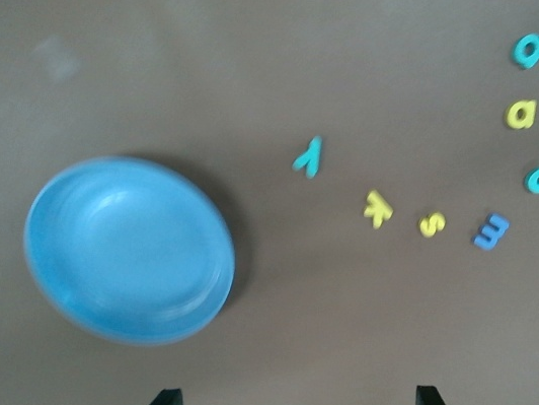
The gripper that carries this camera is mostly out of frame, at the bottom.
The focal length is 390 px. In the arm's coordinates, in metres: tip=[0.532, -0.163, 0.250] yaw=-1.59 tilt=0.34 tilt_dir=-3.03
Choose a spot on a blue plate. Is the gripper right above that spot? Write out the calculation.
Blue plate: pixel (129, 250)
Where the gripper would land: (303, 203)
Gap right in the picture ≈ -0.181 m
Gap up in the picture ≈ -0.042 m
Picture right, in the arm's axes = (cos(yaw), sin(yaw)) = (cos(-1.59), sin(-1.59)) = (-0.019, -1.000)
Picture up, in the arm's axes = (-sin(yaw), cos(yaw)) = (1.000, -0.019)
Move = gap right × picture right + gap up × picture up = -0.181 × (-0.019, -1.000) + (-0.042) × (1.000, -0.019) = (-0.039, 0.182) m
Target = tip + move = (0.532, -0.163) + (-0.039, 0.182) = (0.493, 0.019) m
Length of the move = √((-0.039)² + 0.182²) = 0.186 m
Lined up (within 0.02 m)? 0.186 ≥ 0.02, so no
